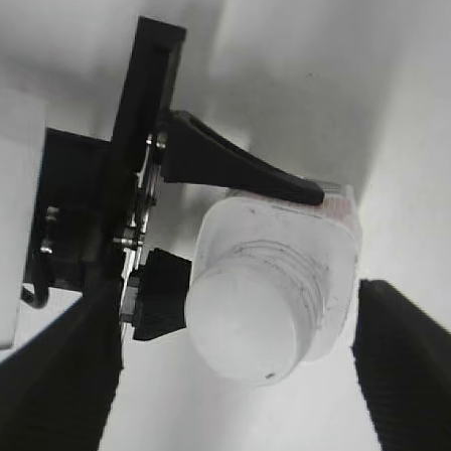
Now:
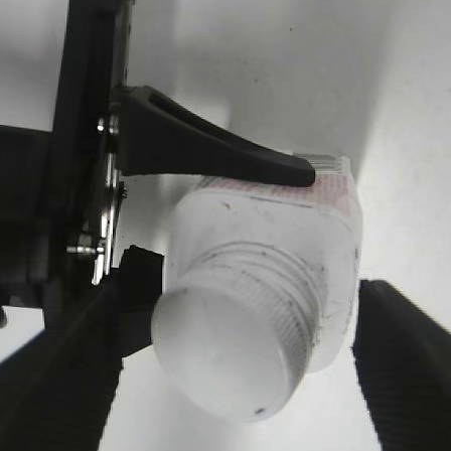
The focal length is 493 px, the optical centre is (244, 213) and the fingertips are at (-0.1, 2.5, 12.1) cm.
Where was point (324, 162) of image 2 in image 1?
[331, 188]
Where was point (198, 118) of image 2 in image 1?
[227, 141]
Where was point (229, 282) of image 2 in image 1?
[254, 267]
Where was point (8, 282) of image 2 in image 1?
[62, 262]
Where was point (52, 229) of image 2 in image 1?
[103, 221]
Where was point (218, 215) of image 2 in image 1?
[245, 219]
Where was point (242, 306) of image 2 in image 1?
[265, 285]
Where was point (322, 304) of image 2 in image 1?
[325, 297]
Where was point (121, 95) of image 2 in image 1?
[167, 116]
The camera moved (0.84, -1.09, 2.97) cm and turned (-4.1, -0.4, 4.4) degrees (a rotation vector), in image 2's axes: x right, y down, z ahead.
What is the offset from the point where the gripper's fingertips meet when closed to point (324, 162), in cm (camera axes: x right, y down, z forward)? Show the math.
In image 1: (331, 188)
Lens distortion: small
With the camera's turn undone = (331, 188) rotated by (4.1, 0.4, -4.4) degrees = (332, 146)
Parallax in y = 146 - 162 = -16 px
Pixels from centre = 146 - 213 = -67 px
Depth = (focal length * move down - pixels from centre * move ahead) / parallax = (493 * (-1.09) - (-67) * 2.97) / (-16) = (-537.37 - (-198.99)) / (-16) = -338.38 / (-16) = 21.1 cm
Right of the camera = (x - centre x) * depth / focal length = (324 - 244) * 21.1 / 493 = 3.4 cm
Down from the camera = (y - centre y) * depth / focal length = (162 - 213) * 21.1 / 493 = -2.2 cm
Offset = (right, down, depth) - fingertips = (3.4, -2.2, 21.1) - (-0.1, 2.5, 12.1) = (3.5, -4.7, 9.0) cm
Between the fingers? no
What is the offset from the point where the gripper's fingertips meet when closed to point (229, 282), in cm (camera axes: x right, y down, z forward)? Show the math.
In image 1: (254, 267)
Lens distortion: small
With the camera's turn undone = (254, 267) rotated by (4.1, 0.4, -4.4) degrees = (260, 231)
Parallax in y = 231 - 282 = -51 px
Pixels from centre = 231 - 213 = 18 px
Depth = (focal length * move down - pixels from centre * move ahead) / parallax = (493 * (-1.09) - 18 * 2.97) / (-51) = (-537.37 - 53.46) / (-51) = -590.83 / (-51) = 11.6 cm
Right of the camera = (x - centre x) * depth / focal length = (229 - 244) * 11.6 / 493 = -0.4 cm
Down from the camera = (y - centre y) * depth / focal length = (282 - 213) * 11.6 / 493 = 1.6 cm
Offset = (right, down, depth) - fingertips = (-0.4, 1.6, 11.6) - (-0.1, 2.5, 12.1) = (-0.3, -0.9, -0.5) cm
Between the fingers? maybe
